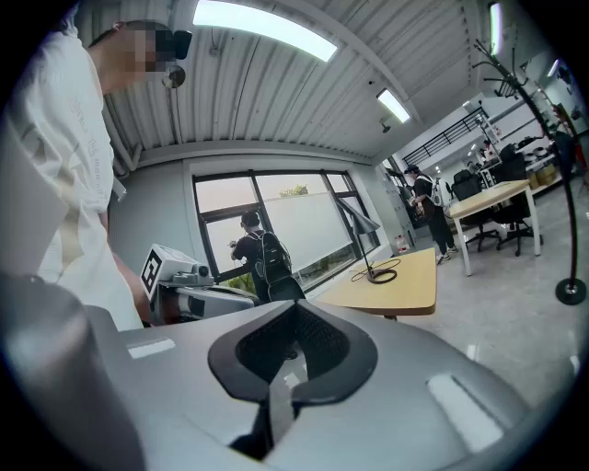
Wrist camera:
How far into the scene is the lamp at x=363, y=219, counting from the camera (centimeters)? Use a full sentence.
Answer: Along the camera's viewing axis, the lamp at x=363, y=219 is 69.7 cm out.
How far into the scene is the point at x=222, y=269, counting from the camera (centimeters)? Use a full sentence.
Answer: Along the camera's viewing axis, the point at x=222, y=269 is 167.3 cm out.
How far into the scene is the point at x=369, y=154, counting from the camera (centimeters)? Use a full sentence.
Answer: Along the camera's viewing axis, the point at x=369, y=154 is 361.5 cm out.
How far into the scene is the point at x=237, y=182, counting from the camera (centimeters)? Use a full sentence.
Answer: Along the camera's viewing axis, the point at x=237, y=182 is 211.1 cm out.
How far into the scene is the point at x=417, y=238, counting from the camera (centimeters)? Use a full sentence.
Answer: Along the camera's viewing axis, the point at x=417, y=238 is 332.4 cm out.
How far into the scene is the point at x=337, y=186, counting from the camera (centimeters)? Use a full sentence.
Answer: Along the camera's viewing axis, the point at x=337, y=186 is 331.4 cm out.
